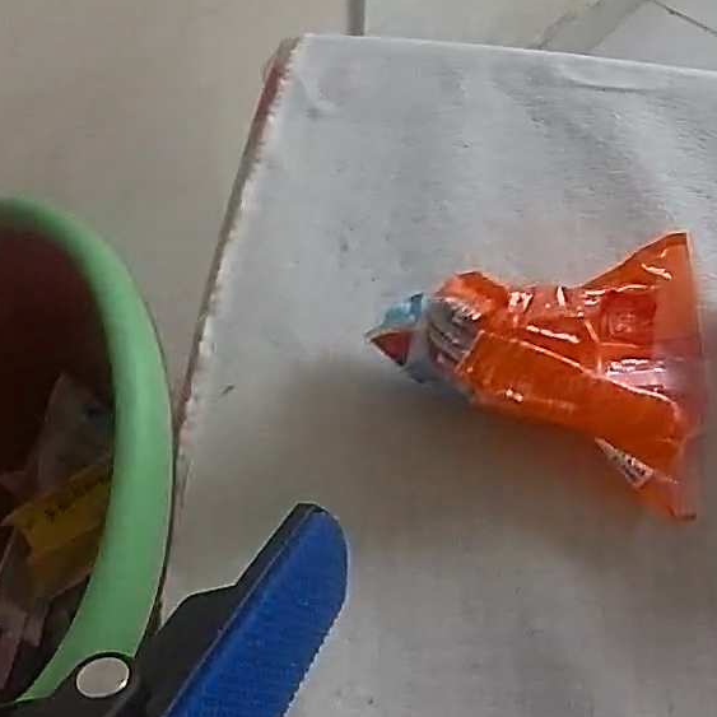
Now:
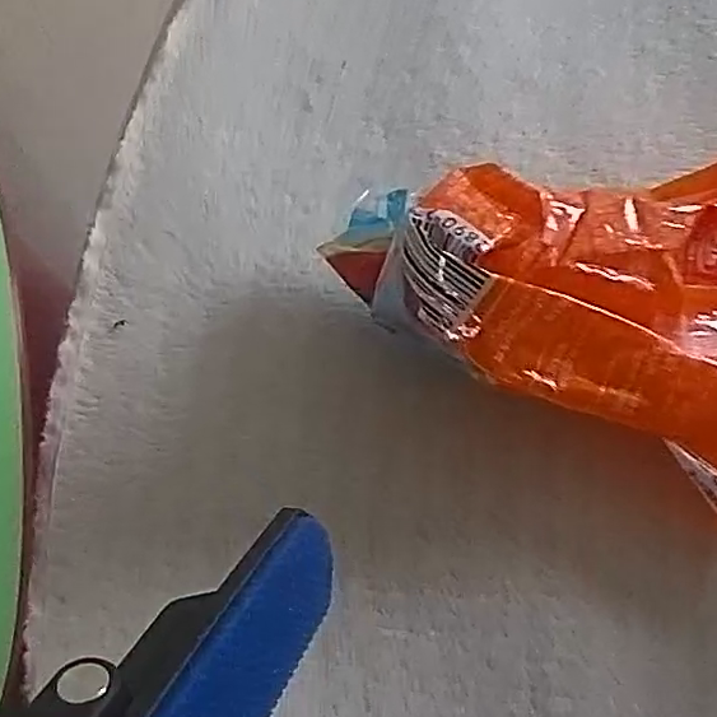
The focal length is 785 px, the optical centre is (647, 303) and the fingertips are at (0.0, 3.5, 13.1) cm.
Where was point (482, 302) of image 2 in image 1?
[475, 348]
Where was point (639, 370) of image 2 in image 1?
[572, 388]
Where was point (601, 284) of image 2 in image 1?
[545, 339]
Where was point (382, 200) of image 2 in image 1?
[406, 302]
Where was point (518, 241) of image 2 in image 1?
[494, 313]
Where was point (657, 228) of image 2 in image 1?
[578, 305]
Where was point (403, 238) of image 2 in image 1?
[426, 318]
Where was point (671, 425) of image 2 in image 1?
[597, 426]
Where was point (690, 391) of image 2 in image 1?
[606, 401]
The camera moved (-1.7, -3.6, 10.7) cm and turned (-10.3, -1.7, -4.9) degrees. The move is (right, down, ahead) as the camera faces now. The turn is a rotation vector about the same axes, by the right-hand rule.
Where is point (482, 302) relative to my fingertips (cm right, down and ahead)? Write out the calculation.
In image 1: (475, 348)
Lens distortion: small
Corrected for the turn = (475, 348) rotated by (10.3, 1.7, 4.9) degrees = (501, 193)
Parallax in y = 193 - 302 = -109 px
Pixels from centre = 193 - 303 = -110 px
Depth = (focal length × move down - pixels from centre × move ahead) / parallax = (785 × (-3.6) - (-110) × 10.7) / (-109) = (-2826 - (-1177)) / (-109) = -1649 / (-109) = 15.1 cm
Right of the camera = (x - centre x) × depth / focal length = (482 - 647) × 15.1 / 785 = -3.2 cm
Down from the camera = (y - centre y) × depth / focal length = (302 - 303) × 15.1 / 785 = 0.0 cm
From the fingertips = (right, down, depth) - fingertips = (-3.2, 0.0, 15.1) - (0.0, 3.5, 13.1) = (-3.2, -3.5, 2.0) cm
Between the fingers? no
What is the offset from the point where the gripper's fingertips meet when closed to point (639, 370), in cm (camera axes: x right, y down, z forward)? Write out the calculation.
In image 1: (572, 388)
Lens distortion: small
Corrected for the turn = (572, 388) rotated by (10.3, 1.7, 4.9) degrees = (595, 241)
Parallax in y = 241 - 370 = -129 px
Pixels from centre = 241 - 303 = -62 px
Depth = (focal length × move down - pixels from centre × move ahead) / parallax = (785 × (-3.6) - (-62) × 10.7) / (-129) = (-2826 - (-663.4)) / (-129) = -2162.6 / (-129) = 16.8 cm
Right of the camera = (x - centre x) × depth / focal length = (639 - 647) × 16.8 / 785 = -0.2 cm
Down from the camera = (y - centre y) × depth / focal length = (370 - 303) × 16.8 / 785 = 1.4 cm
From the fingertips = (right, down, depth) - fingertips = (-0.2, 1.4, 16.8) - (0.0, 3.5, 13.1) = (-0.2, -2.1, 3.7) cm
Between the fingers? no
